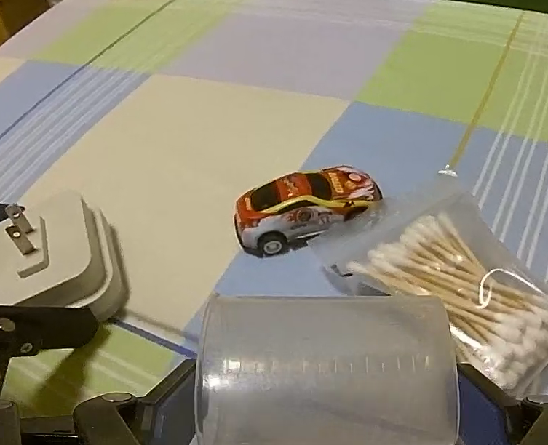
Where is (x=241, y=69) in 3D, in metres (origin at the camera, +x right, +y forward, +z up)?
(-0.022, 0.348, 0.100)

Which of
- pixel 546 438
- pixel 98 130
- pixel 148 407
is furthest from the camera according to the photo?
pixel 98 130

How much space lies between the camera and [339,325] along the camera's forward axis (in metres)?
0.13

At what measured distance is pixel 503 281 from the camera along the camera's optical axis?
180mm

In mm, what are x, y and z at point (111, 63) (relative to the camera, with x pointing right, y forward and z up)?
(-123, 386, 119)

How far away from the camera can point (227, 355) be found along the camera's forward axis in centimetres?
12.9

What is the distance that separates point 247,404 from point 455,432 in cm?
5.1

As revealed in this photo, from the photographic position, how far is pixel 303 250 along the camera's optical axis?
0.23 metres

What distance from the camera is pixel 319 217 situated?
0.23 meters

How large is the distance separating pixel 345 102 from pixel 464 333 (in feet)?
0.56

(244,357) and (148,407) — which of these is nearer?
(148,407)

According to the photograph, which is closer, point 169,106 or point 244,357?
point 244,357

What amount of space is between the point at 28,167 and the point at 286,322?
245 mm

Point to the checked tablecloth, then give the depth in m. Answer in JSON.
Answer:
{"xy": [199, 119], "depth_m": 0.315}

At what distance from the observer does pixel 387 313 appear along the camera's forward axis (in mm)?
136

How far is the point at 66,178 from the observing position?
0.978 ft

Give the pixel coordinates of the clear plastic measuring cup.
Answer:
(325, 379)

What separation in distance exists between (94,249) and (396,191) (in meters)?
0.14

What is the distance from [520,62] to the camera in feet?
1.03
